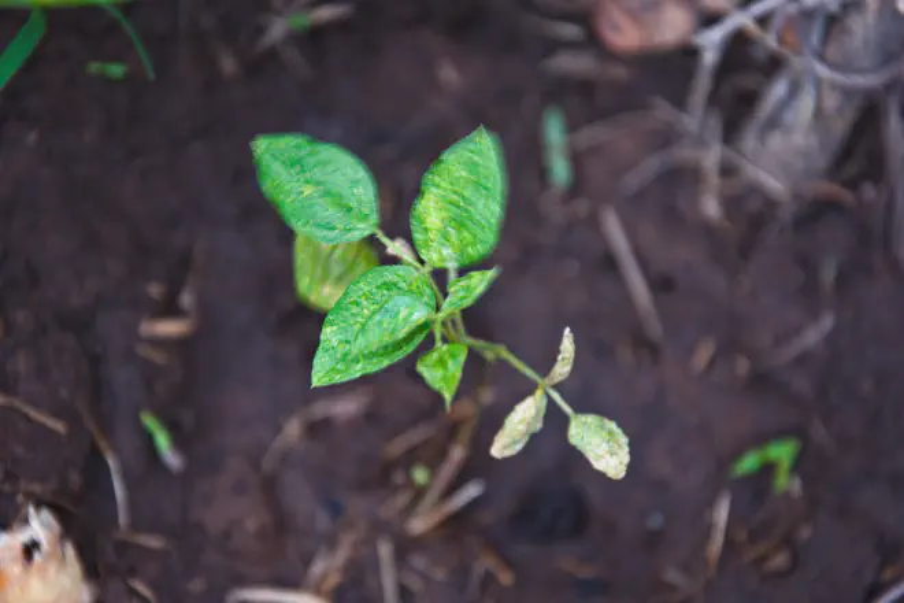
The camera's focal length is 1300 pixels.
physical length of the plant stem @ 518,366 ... 3 centimetres
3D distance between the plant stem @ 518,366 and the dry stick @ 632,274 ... 12 centimetres
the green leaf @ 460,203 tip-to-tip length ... 4 centimetres
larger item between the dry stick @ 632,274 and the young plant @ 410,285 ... The young plant
